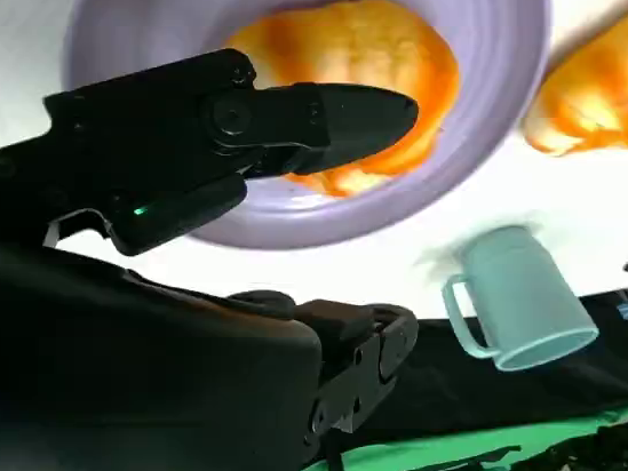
the point at 167,152 z distance from camera: 3.1in
the point at 211,135 distance to camera: 3.2in
the point at 499,53 distance to camera: 7.8in
the point at 288,199 z distance from camera: 10.1in
